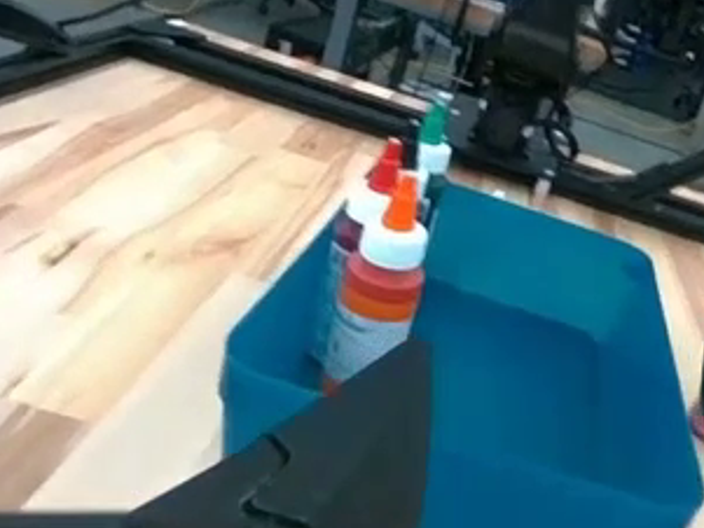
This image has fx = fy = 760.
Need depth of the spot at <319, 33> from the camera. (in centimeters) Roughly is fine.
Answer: 274 cm
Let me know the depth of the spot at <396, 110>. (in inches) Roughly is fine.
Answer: 31 in
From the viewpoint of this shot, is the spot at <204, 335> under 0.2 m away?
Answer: no
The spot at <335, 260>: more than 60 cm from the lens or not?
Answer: no
